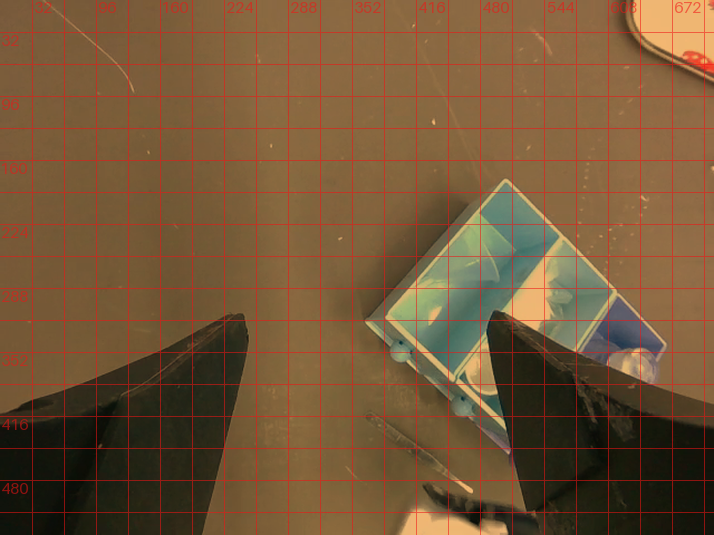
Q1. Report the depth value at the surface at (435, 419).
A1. 0.413 m.

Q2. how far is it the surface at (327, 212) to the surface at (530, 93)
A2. It's about 0.275 m.

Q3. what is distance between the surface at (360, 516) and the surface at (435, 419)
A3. That's roughly 0.109 m.

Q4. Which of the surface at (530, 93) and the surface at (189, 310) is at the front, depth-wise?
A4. That would be the surface at (189, 310).

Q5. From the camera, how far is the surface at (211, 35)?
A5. About 0.400 m from the camera.

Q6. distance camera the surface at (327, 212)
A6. Approximately 0.409 m.

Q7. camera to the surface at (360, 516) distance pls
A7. Maybe 0.385 m.

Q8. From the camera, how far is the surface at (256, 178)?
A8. About 0.395 m.

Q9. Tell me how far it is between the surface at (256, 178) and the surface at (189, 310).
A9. Straight line: 0.130 m.

